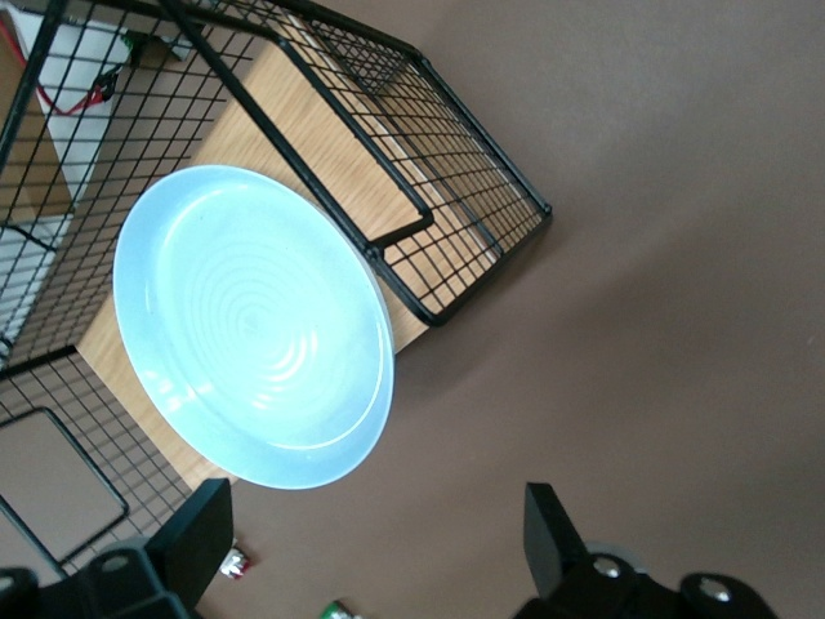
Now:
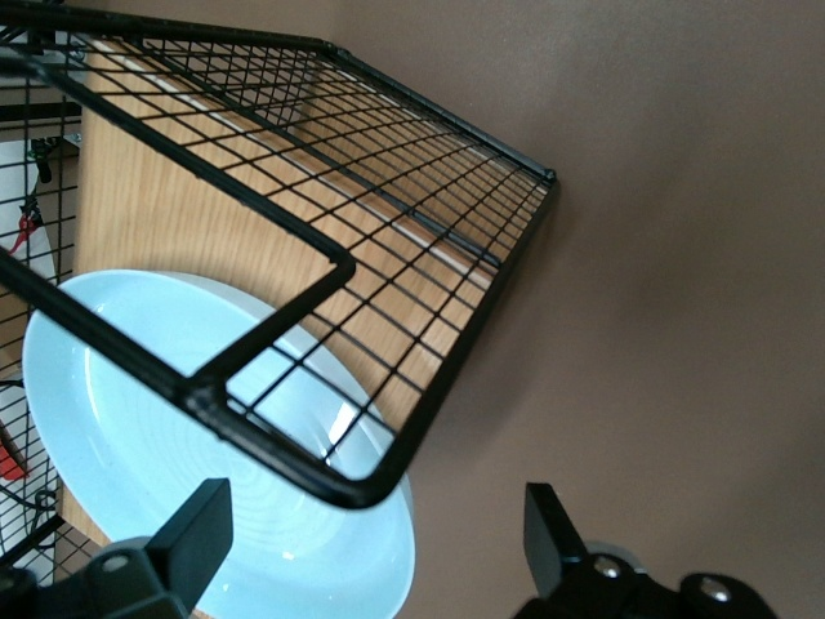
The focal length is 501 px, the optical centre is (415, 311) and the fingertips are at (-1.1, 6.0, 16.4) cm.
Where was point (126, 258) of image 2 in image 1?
[241, 163]
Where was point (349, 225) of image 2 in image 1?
[427, 196]
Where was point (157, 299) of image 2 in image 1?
[258, 199]
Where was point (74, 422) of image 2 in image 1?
[140, 270]
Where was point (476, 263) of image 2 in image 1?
[490, 247]
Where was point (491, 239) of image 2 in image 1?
[501, 236]
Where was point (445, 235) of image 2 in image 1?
[475, 223]
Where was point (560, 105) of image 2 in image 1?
[571, 161]
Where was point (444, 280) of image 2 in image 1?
[472, 248]
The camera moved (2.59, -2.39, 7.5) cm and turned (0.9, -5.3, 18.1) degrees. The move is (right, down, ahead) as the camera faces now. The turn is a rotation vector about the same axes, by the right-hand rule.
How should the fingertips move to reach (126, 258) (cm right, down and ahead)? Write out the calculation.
Match in image 1: (241, 163)
Lens distortion: small
Without the rotation = (241, 163) rotated by (-0.9, 5.3, -18.1) degrees = (257, 228)
Disparity in x = 257 - 126 = 131 px
Pixels from centre = 257 - 415 = -158 px
Depth = (focal length · move right - pixels from centre · move ahead) / disparity = (501 · 2.59 - (-158) · 7.5) / 131 = (1297.59 - (-1185)) / 131 = 2482.59 / 131 = 19.0 cm
Right of the camera = (x - centre x) · depth / focal length = (126 - 415) · 19.0 / 501 = -11.0 cm
Down from the camera = (y - centre y) · depth / focal length = (258 - 311) · 19.0 / 501 = -2.0 cm
Offset = (right, down, depth) - fingertips = (-11.0, -2.0, 19.0) - (-1.1, 6.0, 16.4) = (-9.9, -8.0, 2.6) cm
Between the fingers? no
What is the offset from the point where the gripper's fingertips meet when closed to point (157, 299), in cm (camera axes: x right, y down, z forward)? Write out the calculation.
Match in image 1: (258, 199)
Lens distortion: small
Without the rotation = (258, 199) rotated by (-0.9, 5.3, -18.1) degrees = (282, 256)
Disparity in x = 282 - 157 = 125 px
Pixels from centre = 282 - 415 = -133 px
Depth = (focal length · move right - pixels from centre · move ahead) / disparity = (501 · 2.59 - (-133) · 7.5) / 125 = (1297.59 - (-997.5)) / 125 = 2295.09 / 125 = 18.4 cm
Right of the camera = (x - centre x) · depth / focal length = (157 - 415) · 18.4 / 501 = -9.5 cm
Down from the camera = (y - centre y) · depth / focal length = (299 - 311) · 18.4 / 501 = -0.4 cm
Offset = (right, down, depth) - fingertips = (-9.5, -0.4, 18.4) - (-1.1, 6.0, 16.4) = (-8.4, -6.4, 2.0) cm
Between the fingers? no
